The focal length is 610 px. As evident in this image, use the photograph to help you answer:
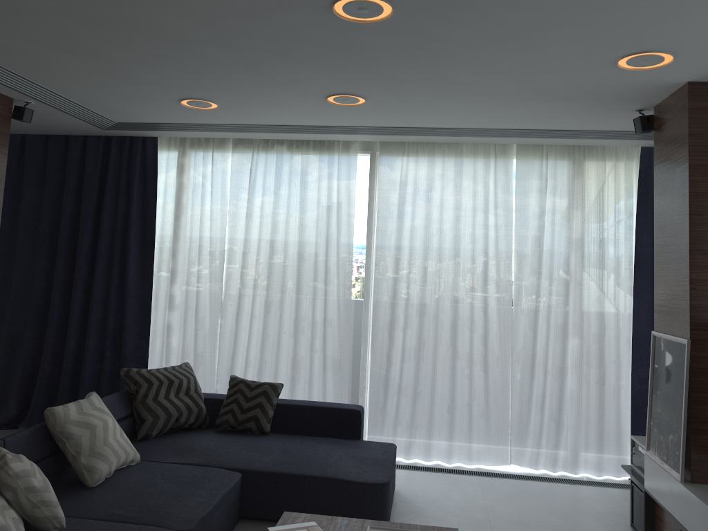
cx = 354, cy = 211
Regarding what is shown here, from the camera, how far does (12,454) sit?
2631mm

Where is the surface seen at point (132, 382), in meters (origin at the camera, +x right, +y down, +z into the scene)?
(-1.48, 1.14, 4.09)

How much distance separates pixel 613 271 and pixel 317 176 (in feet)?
8.22

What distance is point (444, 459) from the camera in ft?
15.7

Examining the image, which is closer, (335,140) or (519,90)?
(519,90)

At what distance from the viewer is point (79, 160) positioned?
5.41m

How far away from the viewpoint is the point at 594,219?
15.9 ft

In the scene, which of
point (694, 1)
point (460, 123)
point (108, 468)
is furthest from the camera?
point (460, 123)

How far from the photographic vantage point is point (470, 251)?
4.93 m

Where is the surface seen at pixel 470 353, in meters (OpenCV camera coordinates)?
(0.92, 1.13, 4.83)

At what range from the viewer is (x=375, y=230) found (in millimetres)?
5185

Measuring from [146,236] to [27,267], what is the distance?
111cm

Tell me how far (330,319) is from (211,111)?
194cm

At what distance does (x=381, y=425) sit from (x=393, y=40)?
3202 millimetres

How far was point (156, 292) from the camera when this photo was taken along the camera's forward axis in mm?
5250

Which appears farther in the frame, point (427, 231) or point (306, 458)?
point (427, 231)

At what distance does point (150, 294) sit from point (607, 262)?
3772mm

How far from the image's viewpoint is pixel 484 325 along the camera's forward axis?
4821 mm

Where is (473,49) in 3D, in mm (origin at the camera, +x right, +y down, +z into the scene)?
(574, -773, 2921)

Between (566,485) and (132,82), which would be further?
(566,485)

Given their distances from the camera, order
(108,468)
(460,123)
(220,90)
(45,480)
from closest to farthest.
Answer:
(45,480) < (108,468) < (220,90) < (460,123)

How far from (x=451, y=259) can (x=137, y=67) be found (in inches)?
110

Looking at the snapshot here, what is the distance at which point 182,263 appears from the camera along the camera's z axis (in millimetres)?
5297
